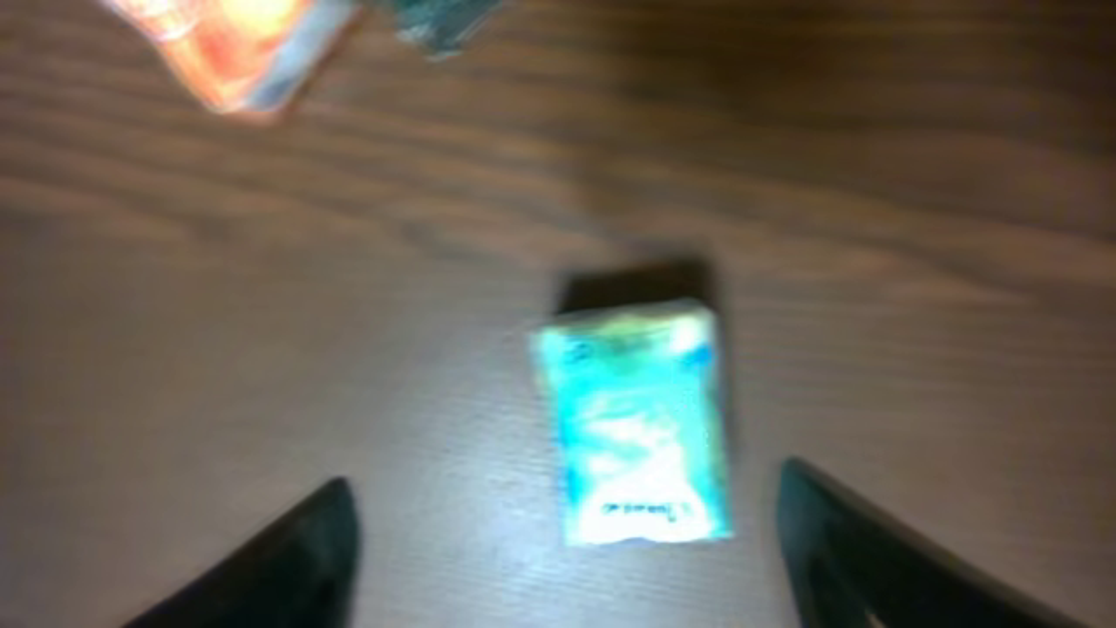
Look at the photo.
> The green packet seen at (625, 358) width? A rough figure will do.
The width of the green packet seen at (625, 358) is 5 centimeters.
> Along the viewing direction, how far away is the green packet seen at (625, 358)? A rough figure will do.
In camera coordinates, the green packet seen at (625, 358) has a depth of 17 centimeters.
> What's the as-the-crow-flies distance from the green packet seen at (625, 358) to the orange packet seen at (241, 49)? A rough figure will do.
The estimated distance from the orange packet seen at (241, 49) to the green packet seen at (625, 358) is 15 centimeters.
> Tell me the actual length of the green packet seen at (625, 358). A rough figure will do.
The span of the green packet seen at (625, 358) along its longest direction is 7 centimeters.
